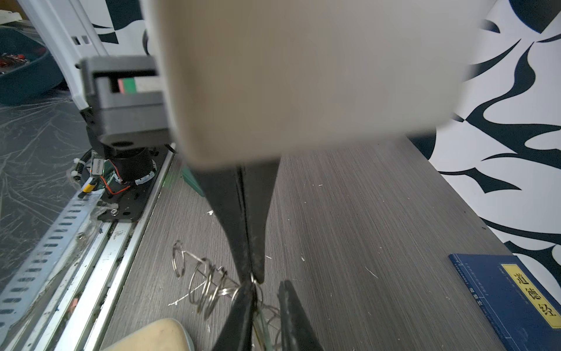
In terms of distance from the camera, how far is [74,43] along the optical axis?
0.24m

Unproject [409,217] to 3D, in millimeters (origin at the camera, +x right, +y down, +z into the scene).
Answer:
(307, 80, 425)

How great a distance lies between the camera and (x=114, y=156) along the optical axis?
0.31 meters

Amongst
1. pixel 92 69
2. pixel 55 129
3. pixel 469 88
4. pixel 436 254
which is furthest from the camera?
pixel 469 88

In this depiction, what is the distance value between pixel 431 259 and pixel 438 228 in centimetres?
8.9

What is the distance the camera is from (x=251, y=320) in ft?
0.24

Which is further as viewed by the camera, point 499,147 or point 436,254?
point 499,147

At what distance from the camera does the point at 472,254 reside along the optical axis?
36.8 centimetres

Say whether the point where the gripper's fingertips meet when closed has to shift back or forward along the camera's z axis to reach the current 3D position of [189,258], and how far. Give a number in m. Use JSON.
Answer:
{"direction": "forward", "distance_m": 0.208}

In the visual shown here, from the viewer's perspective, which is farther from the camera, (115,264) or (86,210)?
(86,210)

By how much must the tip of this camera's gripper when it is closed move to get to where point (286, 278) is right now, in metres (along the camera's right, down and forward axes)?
(0.030, 0.094, 0.207)

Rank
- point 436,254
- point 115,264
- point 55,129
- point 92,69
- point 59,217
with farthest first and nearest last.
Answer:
1. point 55,129
2. point 436,254
3. point 59,217
4. point 115,264
5. point 92,69

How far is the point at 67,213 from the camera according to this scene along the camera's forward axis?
0.32 m

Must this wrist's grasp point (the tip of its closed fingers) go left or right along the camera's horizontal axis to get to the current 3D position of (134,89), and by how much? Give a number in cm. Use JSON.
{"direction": "left", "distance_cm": 5.0}

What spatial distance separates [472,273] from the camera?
13.51 inches

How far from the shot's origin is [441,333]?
0.928 feet

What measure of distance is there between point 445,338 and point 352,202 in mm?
231

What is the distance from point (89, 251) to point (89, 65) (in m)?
0.32

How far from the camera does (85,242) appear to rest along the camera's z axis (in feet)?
0.95

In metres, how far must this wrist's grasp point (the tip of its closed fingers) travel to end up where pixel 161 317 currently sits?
0.23

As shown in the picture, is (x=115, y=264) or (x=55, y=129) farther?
(x=55, y=129)

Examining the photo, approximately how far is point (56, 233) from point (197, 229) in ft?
0.66

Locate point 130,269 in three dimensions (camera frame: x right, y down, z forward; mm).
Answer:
(-196, 123, 281)

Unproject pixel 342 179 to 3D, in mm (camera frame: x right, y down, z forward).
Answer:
(179, 5, 474)

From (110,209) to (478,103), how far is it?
2.787ft

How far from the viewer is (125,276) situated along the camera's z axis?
10.91 inches

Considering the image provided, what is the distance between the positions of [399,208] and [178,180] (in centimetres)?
48.2
